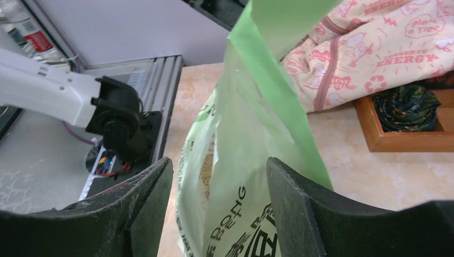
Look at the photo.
Q1. Please estimate the fingertips' distance from the light green bag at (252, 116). Give it in millimetres.
A1. 35

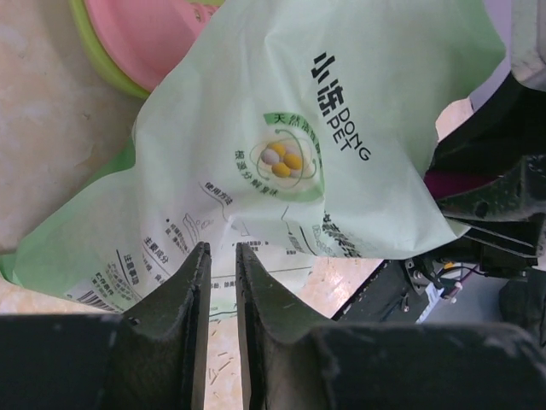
Q2. Please estimate the fingertips' distance from the bag at (276, 161). Give it in millimetres.
A2. 51

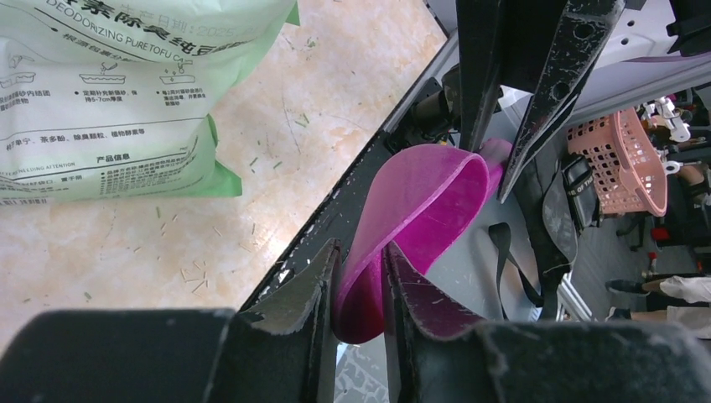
Q3. Please estimate the fingertips' distance from the bag at (119, 69). Give it in millimetres.
A3. 201

